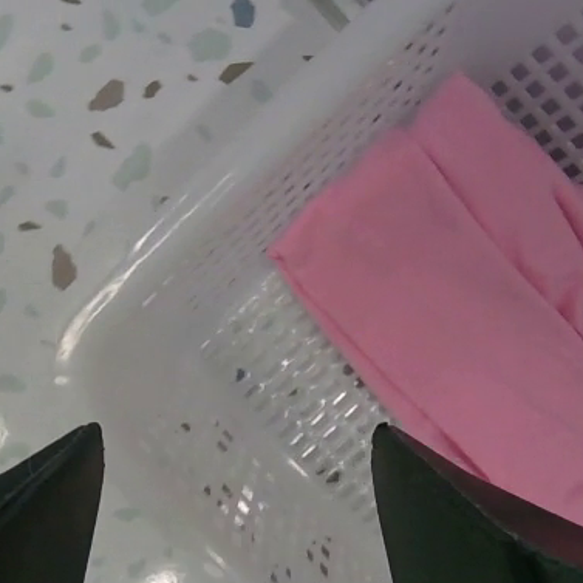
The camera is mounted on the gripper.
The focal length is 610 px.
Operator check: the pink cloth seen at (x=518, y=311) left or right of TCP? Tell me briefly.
Right for the pink cloth seen at (x=518, y=311).

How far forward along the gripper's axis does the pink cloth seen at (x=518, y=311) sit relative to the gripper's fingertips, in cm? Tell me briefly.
11.5 centimeters in the pointing direction.

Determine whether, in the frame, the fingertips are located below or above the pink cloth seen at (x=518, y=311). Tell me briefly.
The fingertips appear below the pink cloth seen at (x=518, y=311) in the frame.

